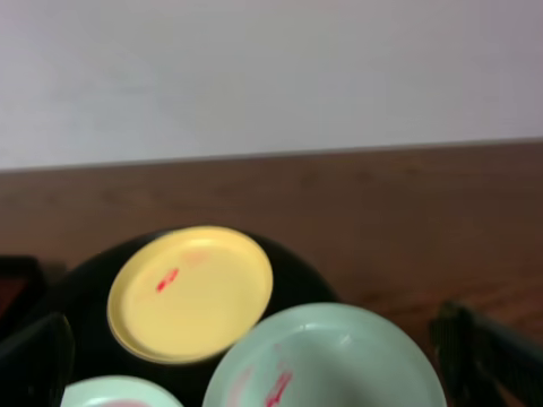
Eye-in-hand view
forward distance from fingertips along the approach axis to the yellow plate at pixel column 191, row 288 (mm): 275
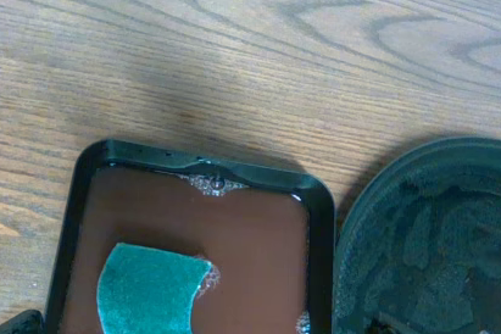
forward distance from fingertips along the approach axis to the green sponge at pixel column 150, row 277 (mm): 139
